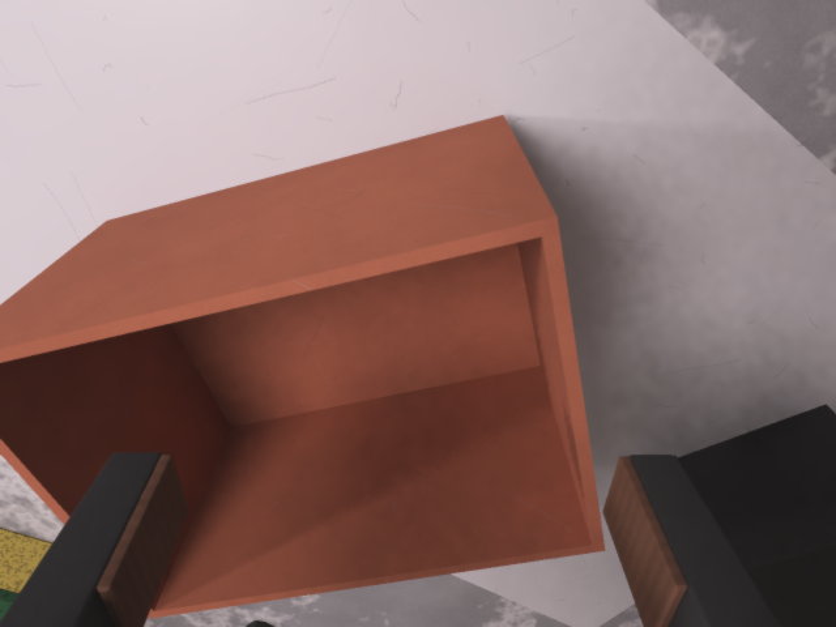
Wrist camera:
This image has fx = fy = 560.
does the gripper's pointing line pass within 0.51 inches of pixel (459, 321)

No.

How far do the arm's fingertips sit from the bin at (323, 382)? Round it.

Approximately 11 centimetres.

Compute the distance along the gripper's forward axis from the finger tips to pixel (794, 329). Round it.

Approximately 9 centimetres.

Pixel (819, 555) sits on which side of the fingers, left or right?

Right.

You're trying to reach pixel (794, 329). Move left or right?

Right.

